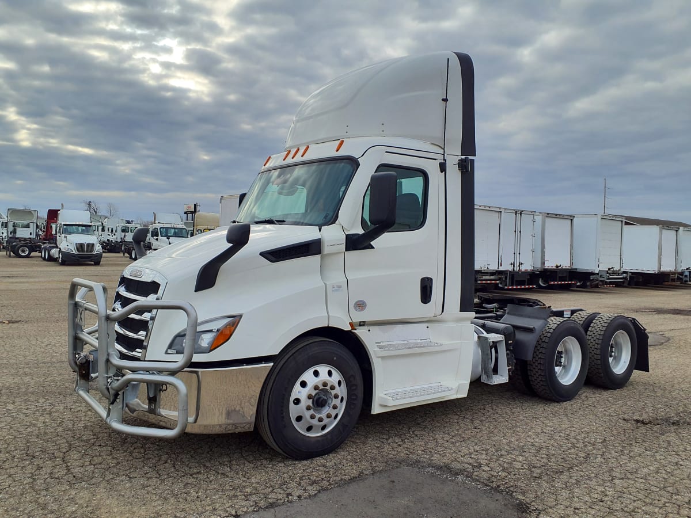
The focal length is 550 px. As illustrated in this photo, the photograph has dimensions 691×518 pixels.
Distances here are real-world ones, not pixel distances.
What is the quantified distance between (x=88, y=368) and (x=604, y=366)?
5656 millimetres

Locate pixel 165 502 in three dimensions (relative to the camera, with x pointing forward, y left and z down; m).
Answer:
(3.55, 1.17, 1.58)

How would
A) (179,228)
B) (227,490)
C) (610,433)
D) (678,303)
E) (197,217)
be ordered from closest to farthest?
(227,490)
(610,433)
(678,303)
(179,228)
(197,217)

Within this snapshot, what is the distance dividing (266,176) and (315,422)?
2.50m

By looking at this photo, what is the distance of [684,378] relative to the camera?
7.37 metres

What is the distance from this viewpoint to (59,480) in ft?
12.5

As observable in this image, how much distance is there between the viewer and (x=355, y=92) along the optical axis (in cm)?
532

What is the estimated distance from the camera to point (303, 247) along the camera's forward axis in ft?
13.9

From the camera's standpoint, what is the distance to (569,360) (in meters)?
6.39

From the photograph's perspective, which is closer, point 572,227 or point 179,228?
point 572,227

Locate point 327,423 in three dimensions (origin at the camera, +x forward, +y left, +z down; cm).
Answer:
(434, 14, 131)

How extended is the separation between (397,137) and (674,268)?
28.5 meters

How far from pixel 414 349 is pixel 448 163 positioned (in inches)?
70.9

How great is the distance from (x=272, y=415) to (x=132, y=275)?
5.13ft

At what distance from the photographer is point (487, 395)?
21.0ft

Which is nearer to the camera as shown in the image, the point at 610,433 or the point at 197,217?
the point at 610,433

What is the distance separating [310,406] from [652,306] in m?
17.4

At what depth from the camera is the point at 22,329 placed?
10055 mm

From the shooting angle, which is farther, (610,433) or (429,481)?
(610,433)

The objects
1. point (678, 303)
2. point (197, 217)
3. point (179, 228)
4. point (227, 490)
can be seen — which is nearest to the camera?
point (227, 490)

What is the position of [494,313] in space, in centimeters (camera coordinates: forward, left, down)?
(698, -191, 70)

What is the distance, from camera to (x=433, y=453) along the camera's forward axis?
4512mm

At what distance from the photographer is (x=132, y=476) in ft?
12.8
